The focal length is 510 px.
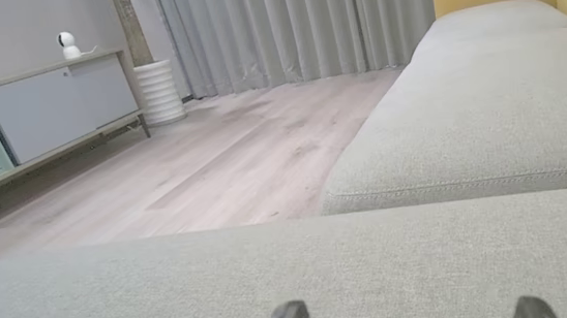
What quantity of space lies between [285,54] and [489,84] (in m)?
3.313

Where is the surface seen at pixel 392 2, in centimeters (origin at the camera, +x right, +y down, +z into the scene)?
(76.2, -107.3, 374.1)

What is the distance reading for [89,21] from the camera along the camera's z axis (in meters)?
3.492

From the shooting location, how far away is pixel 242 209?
176.1 cm

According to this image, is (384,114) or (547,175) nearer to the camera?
(547,175)

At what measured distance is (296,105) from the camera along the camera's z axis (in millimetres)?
3284

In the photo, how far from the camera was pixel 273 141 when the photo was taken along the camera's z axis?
2.537m

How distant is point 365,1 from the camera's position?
3811 mm

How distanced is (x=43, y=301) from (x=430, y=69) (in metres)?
0.965

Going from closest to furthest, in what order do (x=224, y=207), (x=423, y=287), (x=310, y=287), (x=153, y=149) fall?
(x=423, y=287) < (x=310, y=287) < (x=224, y=207) < (x=153, y=149)

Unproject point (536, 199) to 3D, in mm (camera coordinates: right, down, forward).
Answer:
(223, 31, 425)

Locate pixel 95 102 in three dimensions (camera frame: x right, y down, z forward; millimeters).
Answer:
(-945, -264, 3040)

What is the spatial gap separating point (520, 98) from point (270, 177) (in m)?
1.339

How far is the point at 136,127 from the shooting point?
3698 mm

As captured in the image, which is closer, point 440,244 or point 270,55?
point 440,244

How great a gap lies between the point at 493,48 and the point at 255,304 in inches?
44.47

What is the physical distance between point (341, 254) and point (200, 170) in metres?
2.015

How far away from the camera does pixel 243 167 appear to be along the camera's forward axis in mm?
2237

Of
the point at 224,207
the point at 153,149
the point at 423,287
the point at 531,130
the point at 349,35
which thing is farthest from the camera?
the point at 349,35

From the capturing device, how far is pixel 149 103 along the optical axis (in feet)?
11.868

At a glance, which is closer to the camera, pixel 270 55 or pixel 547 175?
pixel 547 175

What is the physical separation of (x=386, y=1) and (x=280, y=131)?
1582 millimetres

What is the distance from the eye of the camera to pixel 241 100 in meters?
3.917
